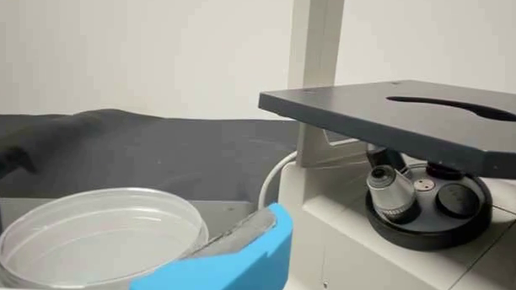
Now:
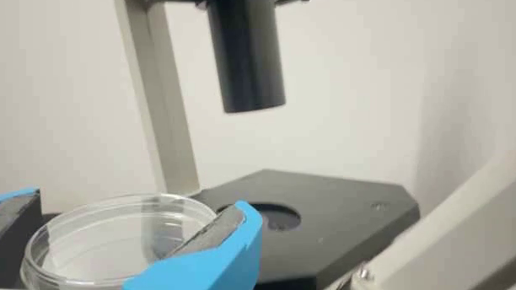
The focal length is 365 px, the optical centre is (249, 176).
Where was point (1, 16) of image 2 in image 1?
out of view
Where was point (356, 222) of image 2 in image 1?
out of view
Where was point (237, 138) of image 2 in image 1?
hidden
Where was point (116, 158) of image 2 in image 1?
[193, 57]
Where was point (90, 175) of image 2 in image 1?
[164, 70]
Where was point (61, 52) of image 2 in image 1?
out of view
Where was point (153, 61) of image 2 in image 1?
out of view
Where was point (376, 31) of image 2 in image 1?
out of view
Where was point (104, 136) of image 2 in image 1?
[185, 30]
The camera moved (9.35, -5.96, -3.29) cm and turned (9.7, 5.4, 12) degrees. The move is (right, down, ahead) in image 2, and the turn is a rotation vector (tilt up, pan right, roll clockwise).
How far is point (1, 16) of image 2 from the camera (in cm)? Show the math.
In image 1: out of view, so can't triangulate
Estimated depth ≈ 103.5 cm
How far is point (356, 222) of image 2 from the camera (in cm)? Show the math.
In image 1: out of view, so can't triangulate
Estimated depth ≈ 25.1 cm
